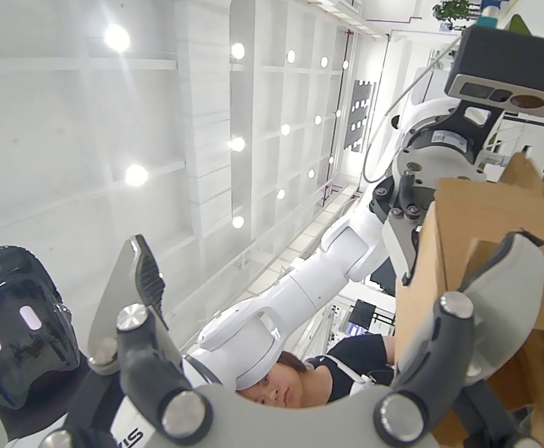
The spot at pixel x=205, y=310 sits 226.4 inches from the camera.
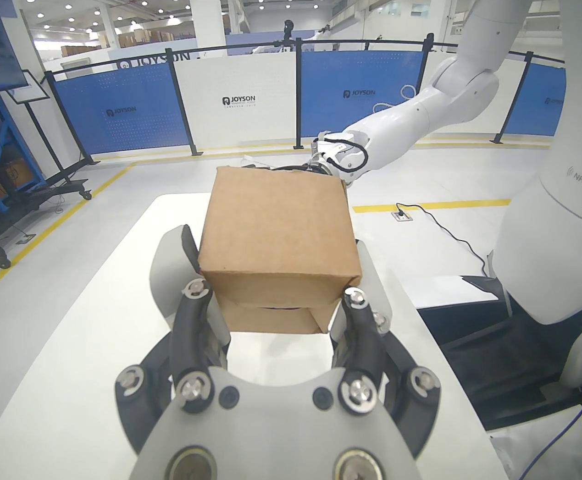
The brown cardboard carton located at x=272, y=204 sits 4.6 inches from the camera.
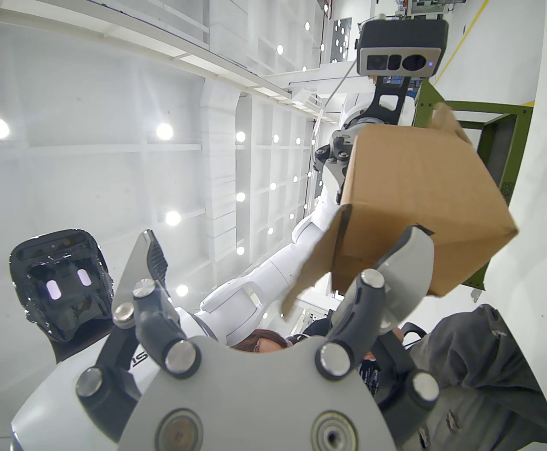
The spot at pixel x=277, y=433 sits 1.7 inches from the camera.
